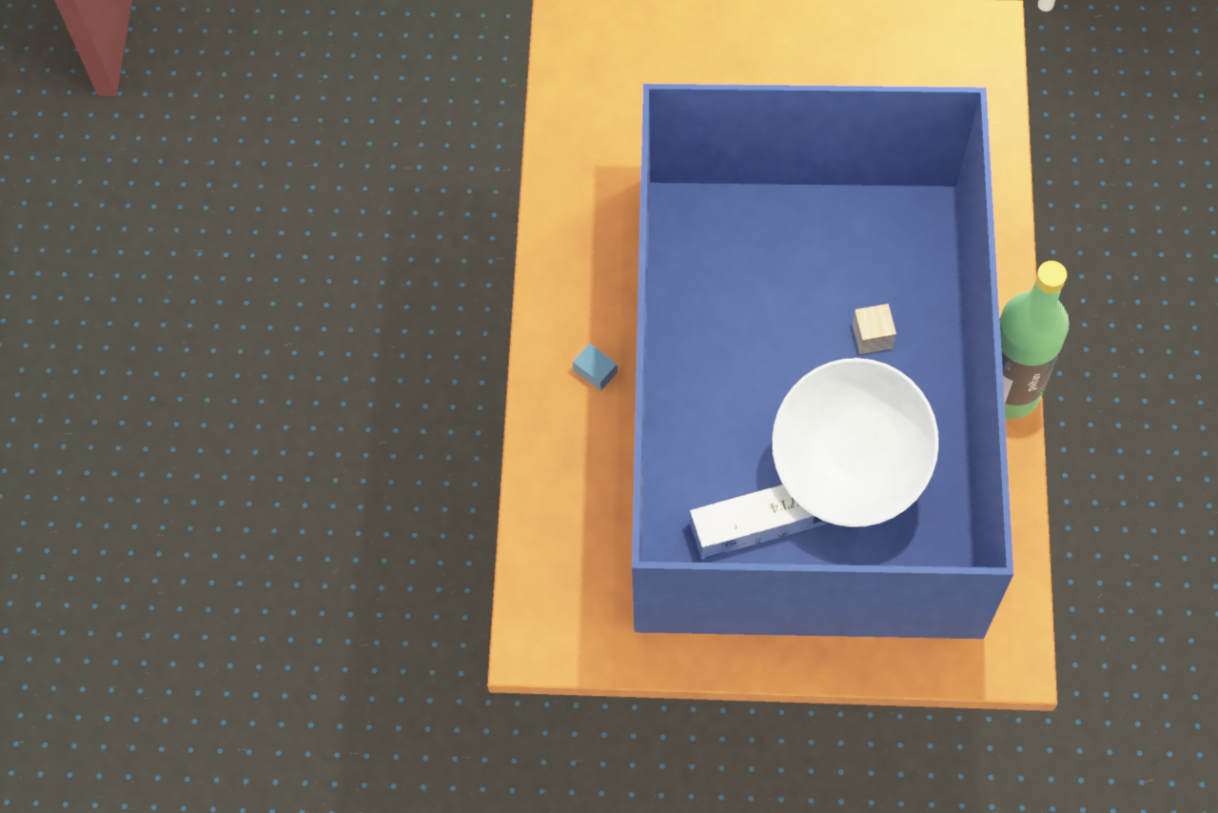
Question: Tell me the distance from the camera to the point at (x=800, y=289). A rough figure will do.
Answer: Around 2.6 m

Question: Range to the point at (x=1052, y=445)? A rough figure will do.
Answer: Around 3.4 m

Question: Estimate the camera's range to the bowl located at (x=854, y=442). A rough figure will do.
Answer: Around 2.4 m

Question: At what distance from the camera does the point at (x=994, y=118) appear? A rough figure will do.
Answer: Around 2.7 m

